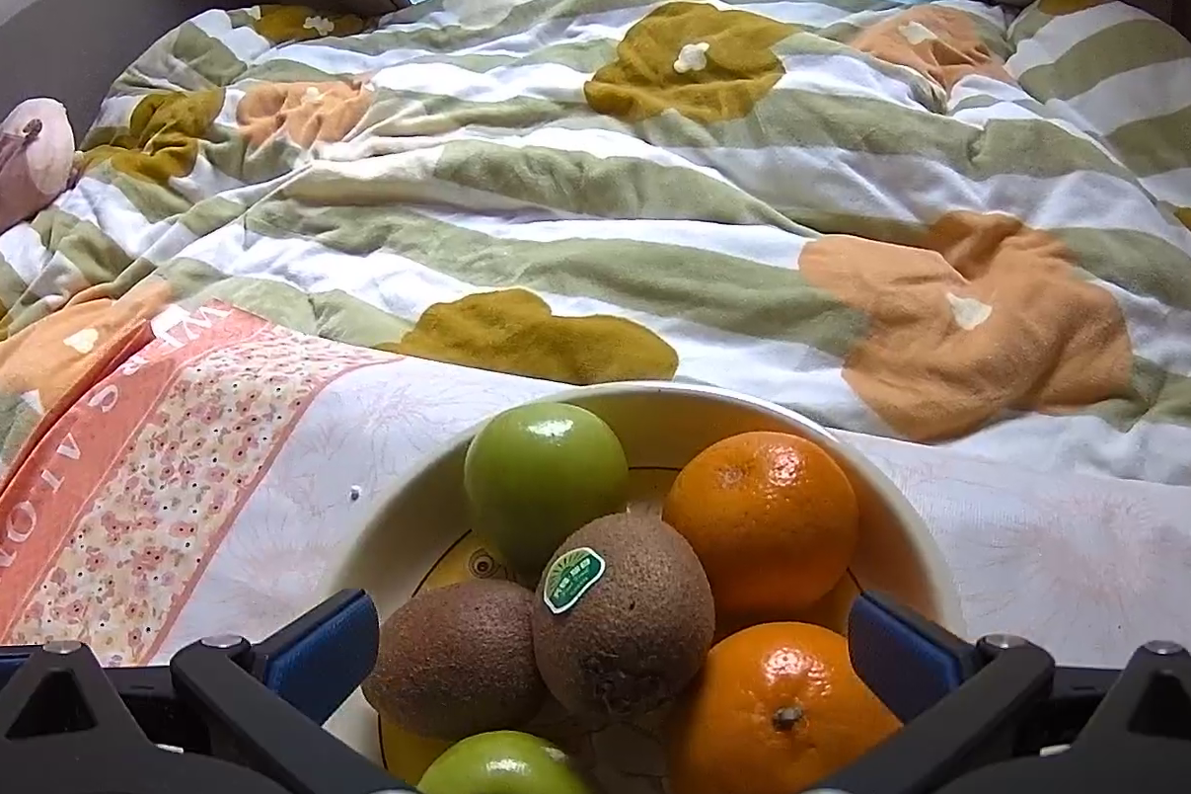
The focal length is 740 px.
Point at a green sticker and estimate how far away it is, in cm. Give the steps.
Position in the image: (571, 574)
Endpoints: (544, 603), (593, 551)
Size in pixels = sqrt((593 - 544)**2 + (603 - 551)**2) = 71 px
Physical size ~ 1.8 cm
Distance = focal length * physical size / size in pixels = 740 * 1.8 / 71 = 18.8 cm
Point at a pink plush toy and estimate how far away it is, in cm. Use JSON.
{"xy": [23, 164], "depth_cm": 78.5}
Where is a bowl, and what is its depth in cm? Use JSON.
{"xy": [417, 543], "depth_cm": 25.3}
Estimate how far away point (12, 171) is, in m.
0.780
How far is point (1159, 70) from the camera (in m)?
0.616
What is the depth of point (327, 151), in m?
0.887
